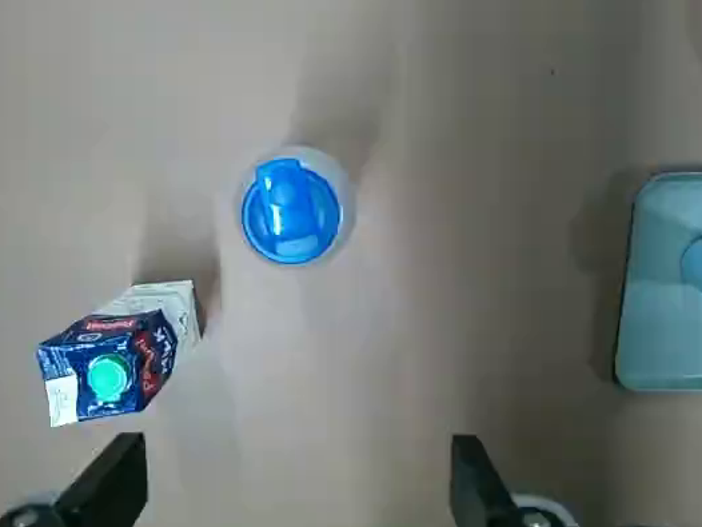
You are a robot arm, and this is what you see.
the milk seen at (114,368) → the surface at (630,31) length (inches) ... 23.3
the milk seen at (114,368) camera distance (inches) ... 15.4
d(the surface at (439,496), the surface at (154,179)) (inches) ... 20.2
distance camera to the surface at (154,179) (inches) ... 21.8
